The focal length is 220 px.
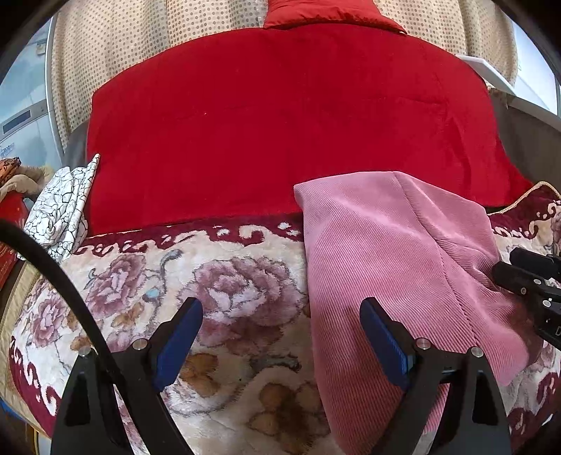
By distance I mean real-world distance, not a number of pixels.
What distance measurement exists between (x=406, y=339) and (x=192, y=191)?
424 millimetres

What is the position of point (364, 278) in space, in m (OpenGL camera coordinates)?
(0.061, -0.028, -0.146)

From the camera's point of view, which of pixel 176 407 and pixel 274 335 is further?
pixel 274 335

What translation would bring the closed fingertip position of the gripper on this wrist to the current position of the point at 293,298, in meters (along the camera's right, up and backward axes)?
(0.016, -0.028, -0.097)

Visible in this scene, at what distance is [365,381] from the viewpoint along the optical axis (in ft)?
0.292

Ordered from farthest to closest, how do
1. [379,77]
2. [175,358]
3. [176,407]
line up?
[379,77] > [176,407] > [175,358]

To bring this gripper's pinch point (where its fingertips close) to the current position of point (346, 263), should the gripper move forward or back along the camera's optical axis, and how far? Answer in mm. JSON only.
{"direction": "forward", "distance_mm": 32}

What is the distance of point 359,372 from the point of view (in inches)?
3.74

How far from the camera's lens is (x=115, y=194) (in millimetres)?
411

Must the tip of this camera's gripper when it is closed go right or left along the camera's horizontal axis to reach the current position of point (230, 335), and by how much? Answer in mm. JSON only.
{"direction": "left", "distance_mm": 48}

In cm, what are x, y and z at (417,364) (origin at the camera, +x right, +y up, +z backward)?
(5.1, -4.6, -5.8)

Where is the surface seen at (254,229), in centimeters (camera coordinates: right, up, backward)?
(-3.8, 1.7, -32.3)

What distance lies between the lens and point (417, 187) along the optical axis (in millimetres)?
187

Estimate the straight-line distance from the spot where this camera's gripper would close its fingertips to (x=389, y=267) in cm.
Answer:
8.5

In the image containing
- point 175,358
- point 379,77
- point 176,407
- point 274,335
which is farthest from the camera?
point 379,77

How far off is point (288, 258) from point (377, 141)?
0.304m

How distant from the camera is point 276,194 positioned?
39.2 centimetres

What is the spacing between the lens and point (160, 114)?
1.295 feet

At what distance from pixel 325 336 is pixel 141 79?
718 millimetres

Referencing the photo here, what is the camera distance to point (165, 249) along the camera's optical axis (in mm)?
304

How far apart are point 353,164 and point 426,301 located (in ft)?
1.074

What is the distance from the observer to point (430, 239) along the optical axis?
0.153 metres

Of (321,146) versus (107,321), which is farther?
(321,146)

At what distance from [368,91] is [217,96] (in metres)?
0.331

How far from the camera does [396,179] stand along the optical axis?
19.8cm

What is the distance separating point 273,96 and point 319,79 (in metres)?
0.112

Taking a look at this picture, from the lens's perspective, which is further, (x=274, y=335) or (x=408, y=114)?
(x=408, y=114)
